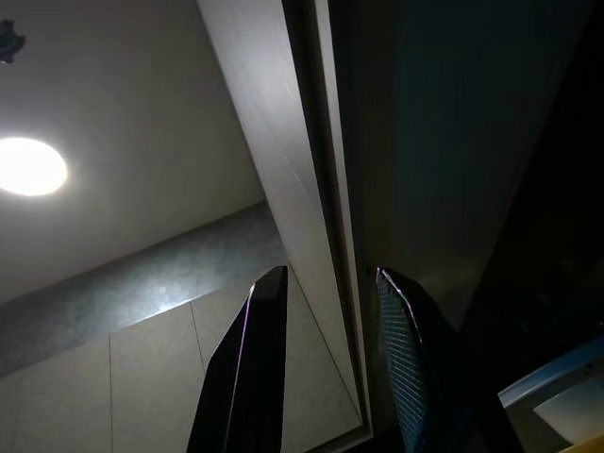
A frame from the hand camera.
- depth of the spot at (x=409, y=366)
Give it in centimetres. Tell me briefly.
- The spot at (x=409, y=366) is at a depth of 7.8 cm.
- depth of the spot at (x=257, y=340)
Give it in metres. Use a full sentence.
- The camera is separated from the spot at (x=257, y=340) by 0.074 m.
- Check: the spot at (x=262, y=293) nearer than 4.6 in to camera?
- Yes.
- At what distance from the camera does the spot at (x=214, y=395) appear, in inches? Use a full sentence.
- From the lens, the spot at (x=214, y=395) is about 2.6 in away.
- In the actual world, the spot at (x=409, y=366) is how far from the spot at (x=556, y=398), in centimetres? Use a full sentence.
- A straight line from the spot at (x=409, y=366) to the spot at (x=556, y=398) would be 53.7 cm long.
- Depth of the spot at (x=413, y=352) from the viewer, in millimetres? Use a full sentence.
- The camera sees the spot at (x=413, y=352) at a depth of 76 mm.
